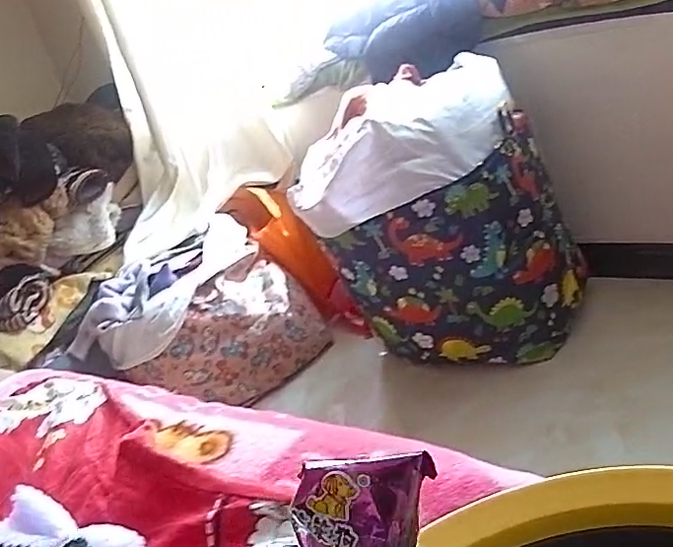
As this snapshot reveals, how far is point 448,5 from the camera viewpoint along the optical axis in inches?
51.75

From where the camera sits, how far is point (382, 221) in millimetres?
1183

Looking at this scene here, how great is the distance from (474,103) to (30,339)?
136.2cm

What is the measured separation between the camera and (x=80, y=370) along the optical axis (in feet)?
5.337

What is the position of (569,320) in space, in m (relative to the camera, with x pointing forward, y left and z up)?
(1.293, -0.521, -0.090)

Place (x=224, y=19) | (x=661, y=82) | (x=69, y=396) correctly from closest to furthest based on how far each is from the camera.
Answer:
(x=69, y=396)
(x=661, y=82)
(x=224, y=19)

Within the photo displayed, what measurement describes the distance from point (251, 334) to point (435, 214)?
622 millimetres

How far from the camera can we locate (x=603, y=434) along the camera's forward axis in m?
0.990

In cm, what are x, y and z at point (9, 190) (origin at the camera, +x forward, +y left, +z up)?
(166.0, 99.0, 30.3)

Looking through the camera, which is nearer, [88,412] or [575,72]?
[88,412]

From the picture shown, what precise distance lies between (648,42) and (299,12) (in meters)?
1.165

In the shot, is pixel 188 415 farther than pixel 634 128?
No

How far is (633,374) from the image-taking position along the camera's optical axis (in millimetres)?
1103

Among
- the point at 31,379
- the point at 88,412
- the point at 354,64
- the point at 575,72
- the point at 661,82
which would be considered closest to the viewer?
the point at 88,412

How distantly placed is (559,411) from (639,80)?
744 millimetres

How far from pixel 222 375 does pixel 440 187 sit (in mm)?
748

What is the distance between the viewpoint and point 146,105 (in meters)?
1.773

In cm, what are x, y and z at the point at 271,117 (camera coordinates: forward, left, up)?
(180.4, 19.5, 48.1)

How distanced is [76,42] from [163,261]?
129.1 centimetres

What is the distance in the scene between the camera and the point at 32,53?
8.235 feet

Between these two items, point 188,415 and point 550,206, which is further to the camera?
point 550,206

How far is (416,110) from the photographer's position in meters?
1.144

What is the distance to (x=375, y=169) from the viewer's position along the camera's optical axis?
1.137m
